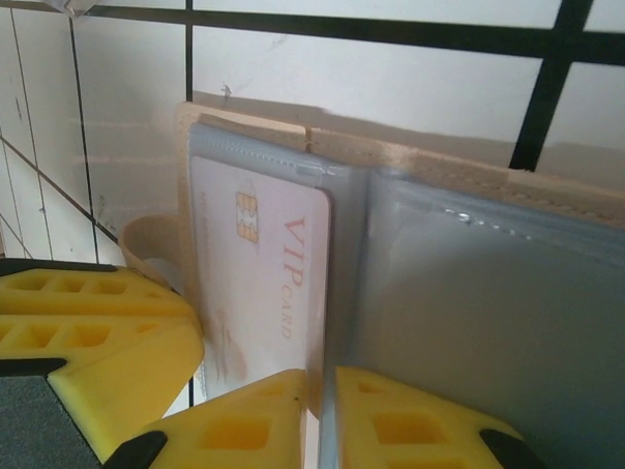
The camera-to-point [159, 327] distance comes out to 0.115 meters.
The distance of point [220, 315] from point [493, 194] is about 0.085 meters.
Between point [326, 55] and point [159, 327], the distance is 0.084 meters.
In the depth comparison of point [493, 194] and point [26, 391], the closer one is point [493, 194].
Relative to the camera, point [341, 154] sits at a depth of 0.085 meters.
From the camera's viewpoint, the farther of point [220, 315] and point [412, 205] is point [220, 315].
